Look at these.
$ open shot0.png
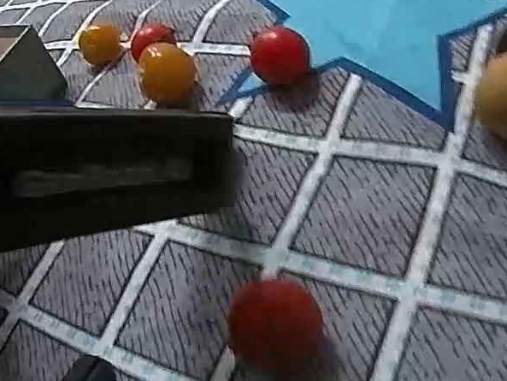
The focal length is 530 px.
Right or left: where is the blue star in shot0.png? Right.
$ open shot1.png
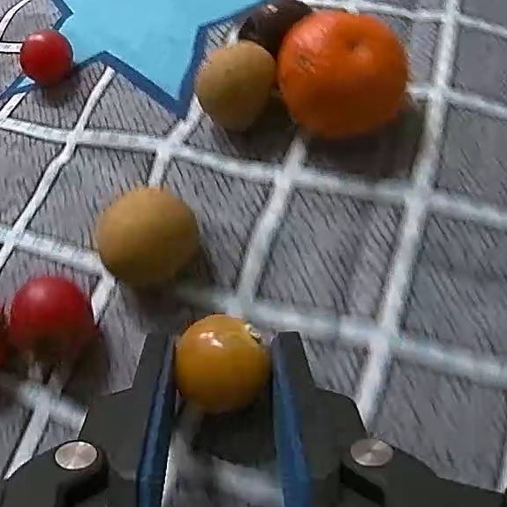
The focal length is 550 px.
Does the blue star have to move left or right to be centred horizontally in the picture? Right.
